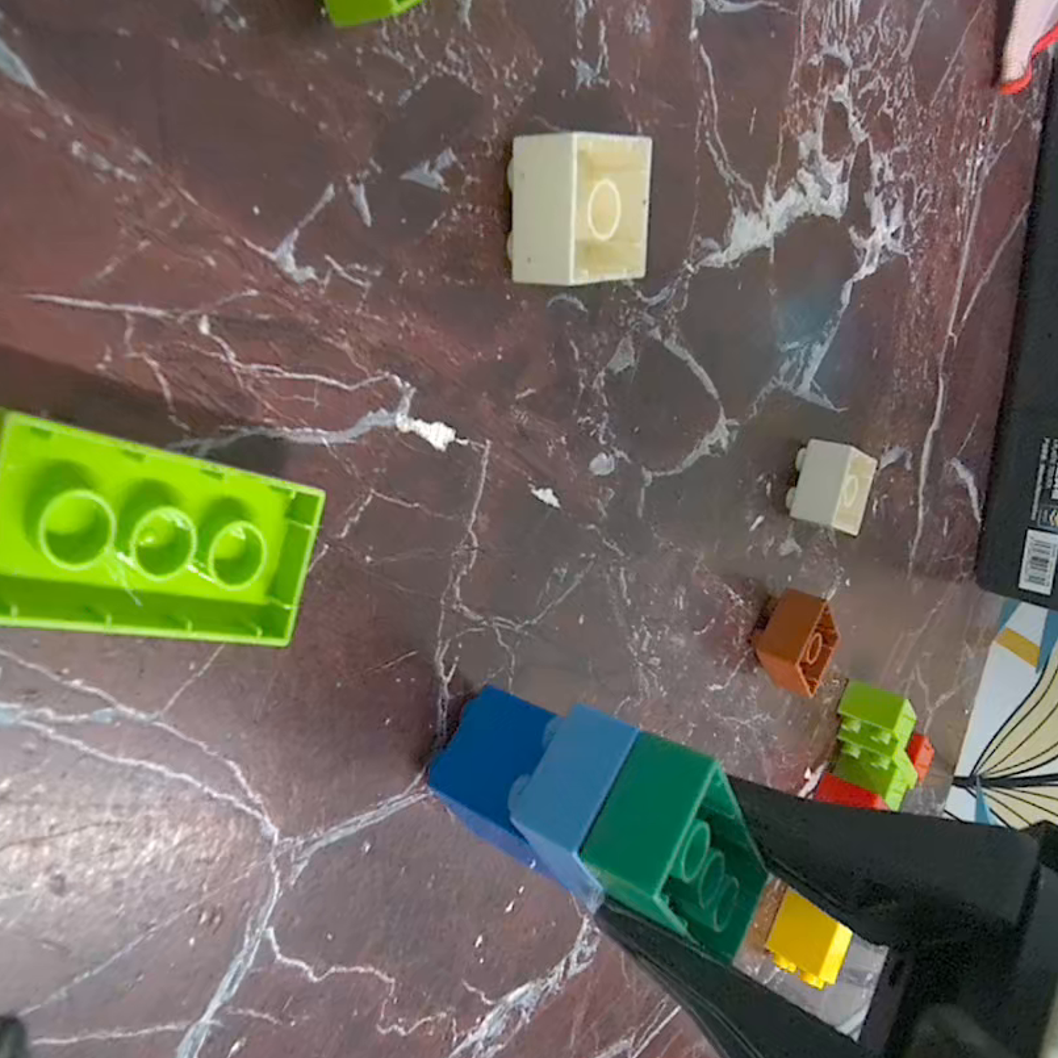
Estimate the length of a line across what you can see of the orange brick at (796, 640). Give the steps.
Real span ≈ 4.0 cm
Edges: (776, 684), (817, 596)
Span in pixels = √((817 - 776)² + (684 - 596)²) = 97 px
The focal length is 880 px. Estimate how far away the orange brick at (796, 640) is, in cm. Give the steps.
Depth = focal length × real span / span in pixels = 880 × 4.0 / 97 = 36.3 cm
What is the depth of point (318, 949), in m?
0.233
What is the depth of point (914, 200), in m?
0.414
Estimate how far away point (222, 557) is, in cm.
17.8
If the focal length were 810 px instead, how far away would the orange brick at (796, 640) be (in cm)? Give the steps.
Depth = focal length × real span / span in pixels = 810 × 4.0 / 97 = 33.4 cm
